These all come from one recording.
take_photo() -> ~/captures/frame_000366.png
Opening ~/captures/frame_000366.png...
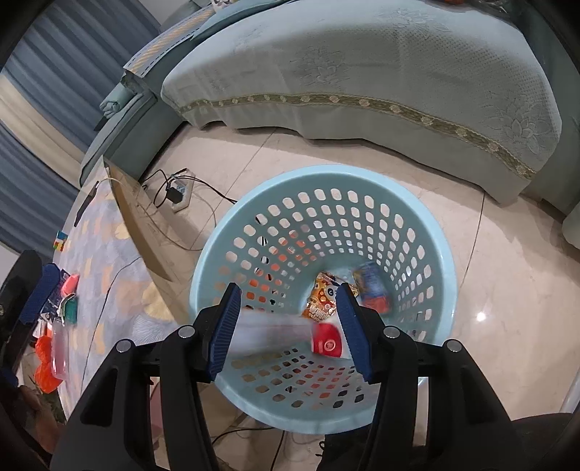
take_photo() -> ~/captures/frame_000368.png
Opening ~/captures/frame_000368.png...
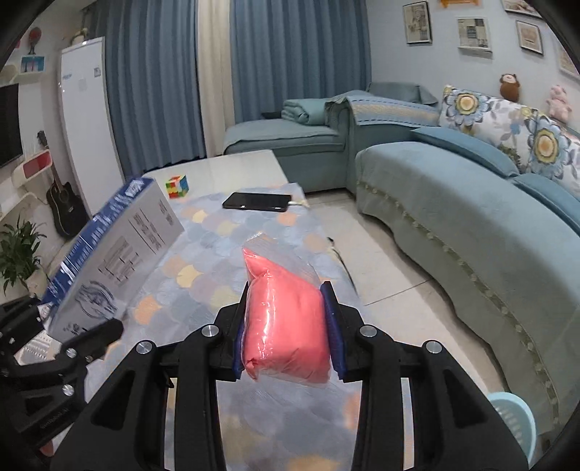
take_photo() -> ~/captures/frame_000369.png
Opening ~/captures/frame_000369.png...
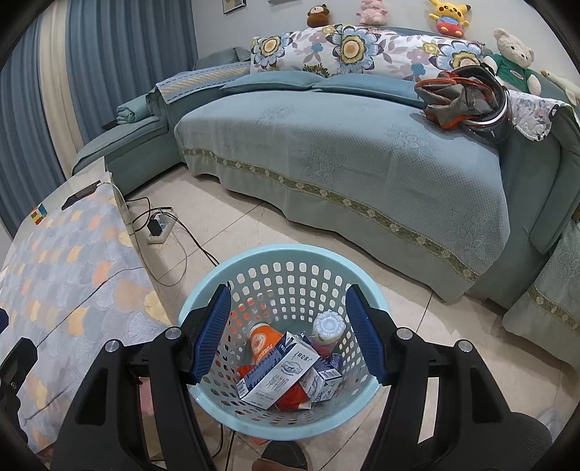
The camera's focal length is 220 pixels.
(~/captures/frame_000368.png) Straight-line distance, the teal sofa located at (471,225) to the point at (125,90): 272.3 centimeters.
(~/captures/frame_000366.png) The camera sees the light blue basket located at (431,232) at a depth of 16.2 centimeters.
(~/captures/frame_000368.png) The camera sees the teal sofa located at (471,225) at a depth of 51.5 centimeters.
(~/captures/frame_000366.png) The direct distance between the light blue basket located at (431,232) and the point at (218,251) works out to 23.0 centimeters.
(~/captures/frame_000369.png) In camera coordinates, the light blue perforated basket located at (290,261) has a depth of 34.6 centimeters.
